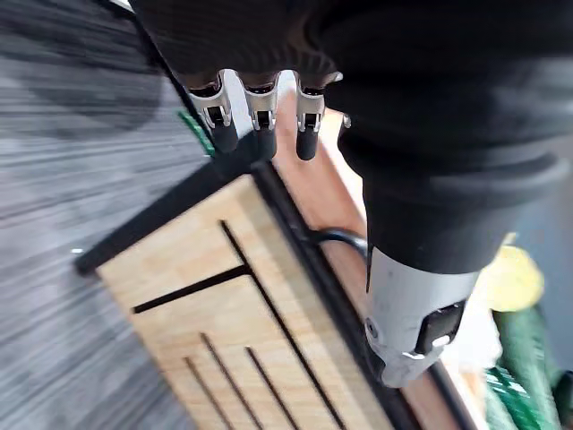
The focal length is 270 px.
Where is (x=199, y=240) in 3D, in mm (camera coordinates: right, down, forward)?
(-162, 29, 457)

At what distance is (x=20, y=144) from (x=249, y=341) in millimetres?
676

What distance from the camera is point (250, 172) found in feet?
1.196

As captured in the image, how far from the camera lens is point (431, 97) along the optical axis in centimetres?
5.0

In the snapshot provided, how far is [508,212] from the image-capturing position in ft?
0.211

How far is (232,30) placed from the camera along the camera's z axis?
0.069 metres

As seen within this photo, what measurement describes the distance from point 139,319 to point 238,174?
1.576ft

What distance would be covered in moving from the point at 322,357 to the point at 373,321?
14.25 inches

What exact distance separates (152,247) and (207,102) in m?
0.461

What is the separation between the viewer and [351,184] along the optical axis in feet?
0.988

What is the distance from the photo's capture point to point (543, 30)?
3.9 cm

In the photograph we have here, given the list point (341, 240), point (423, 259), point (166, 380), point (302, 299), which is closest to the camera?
point (423, 259)

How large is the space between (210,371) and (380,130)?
0.643 m

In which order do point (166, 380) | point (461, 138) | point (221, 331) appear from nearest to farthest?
point (461, 138) → point (221, 331) → point (166, 380)

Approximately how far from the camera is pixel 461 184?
0.192 ft

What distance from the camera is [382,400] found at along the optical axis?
0.391 metres

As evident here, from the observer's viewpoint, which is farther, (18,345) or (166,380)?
(166,380)

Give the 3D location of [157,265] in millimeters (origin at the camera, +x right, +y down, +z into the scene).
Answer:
(-272, 84, 535)

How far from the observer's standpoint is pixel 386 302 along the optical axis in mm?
90

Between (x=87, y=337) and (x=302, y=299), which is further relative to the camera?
(x=87, y=337)

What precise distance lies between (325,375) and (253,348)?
5.32 inches

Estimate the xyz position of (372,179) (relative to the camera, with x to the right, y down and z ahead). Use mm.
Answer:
(20, -11, 69)

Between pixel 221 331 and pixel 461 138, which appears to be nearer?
pixel 461 138
